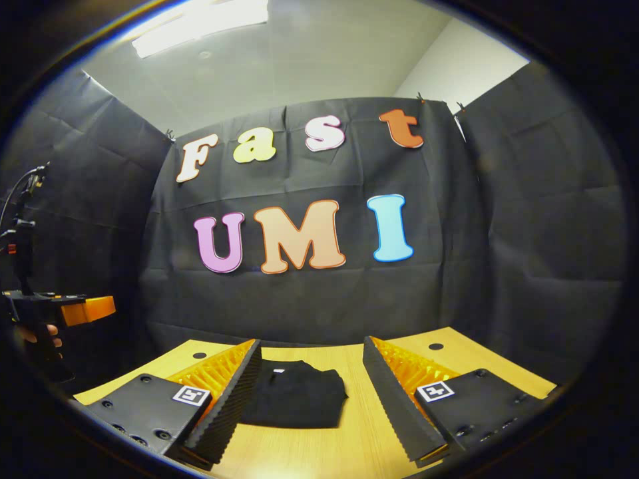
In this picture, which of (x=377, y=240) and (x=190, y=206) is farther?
(x=190, y=206)

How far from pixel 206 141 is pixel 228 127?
163 mm

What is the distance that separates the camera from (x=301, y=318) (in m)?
0.863

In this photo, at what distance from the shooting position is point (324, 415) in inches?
12.72

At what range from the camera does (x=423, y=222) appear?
857 millimetres

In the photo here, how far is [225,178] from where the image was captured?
0.999 m

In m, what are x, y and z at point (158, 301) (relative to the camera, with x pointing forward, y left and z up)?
(0.934, 0.896, -0.372)

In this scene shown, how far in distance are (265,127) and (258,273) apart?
34.62 inches

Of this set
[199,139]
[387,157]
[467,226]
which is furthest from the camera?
[199,139]

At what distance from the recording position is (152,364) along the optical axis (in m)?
0.486

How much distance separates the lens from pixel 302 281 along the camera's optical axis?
88.7 cm

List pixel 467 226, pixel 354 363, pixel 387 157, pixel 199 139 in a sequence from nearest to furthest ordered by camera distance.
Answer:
pixel 354 363, pixel 467 226, pixel 387 157, pixel 199 139

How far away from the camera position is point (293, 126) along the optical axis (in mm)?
1026

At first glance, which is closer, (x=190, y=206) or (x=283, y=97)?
(x=190, y=206)

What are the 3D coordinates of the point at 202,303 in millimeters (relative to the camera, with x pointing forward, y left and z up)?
(910, 566, -338)

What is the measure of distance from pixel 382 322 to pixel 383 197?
59.1 centimetres

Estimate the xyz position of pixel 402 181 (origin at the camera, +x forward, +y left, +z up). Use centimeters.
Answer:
(90.2, -36.8, 29.9)

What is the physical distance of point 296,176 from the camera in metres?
0.967

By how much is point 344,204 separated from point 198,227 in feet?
2.318

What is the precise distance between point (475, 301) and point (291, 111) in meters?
1.441

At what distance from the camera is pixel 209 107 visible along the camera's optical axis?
1.256m

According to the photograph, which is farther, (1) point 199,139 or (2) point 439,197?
(1) point 199,139

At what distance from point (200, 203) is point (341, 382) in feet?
3.522
